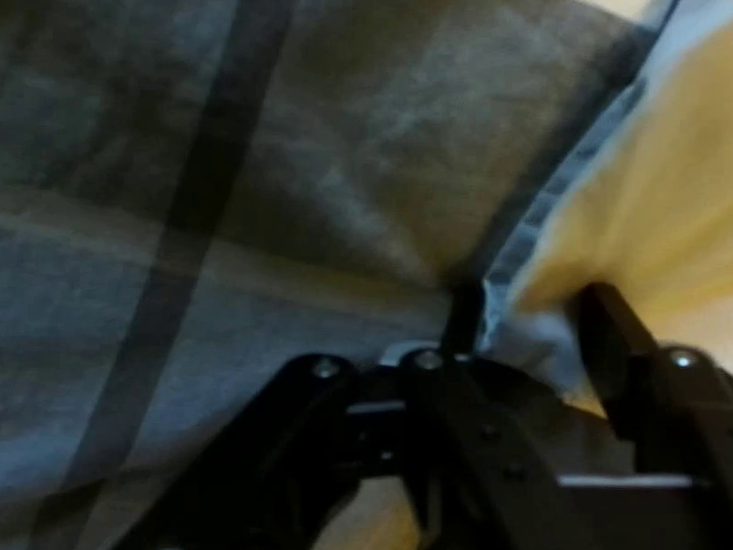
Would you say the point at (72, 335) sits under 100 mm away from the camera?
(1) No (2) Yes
(1)
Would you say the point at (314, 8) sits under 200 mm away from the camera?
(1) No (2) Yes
(2)
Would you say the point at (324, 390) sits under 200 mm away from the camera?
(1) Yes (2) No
(1)
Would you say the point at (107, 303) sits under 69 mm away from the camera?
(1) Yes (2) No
(2)
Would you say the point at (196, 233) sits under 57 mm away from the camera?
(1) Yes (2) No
(2)
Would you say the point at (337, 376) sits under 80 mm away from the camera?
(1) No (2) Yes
(1)
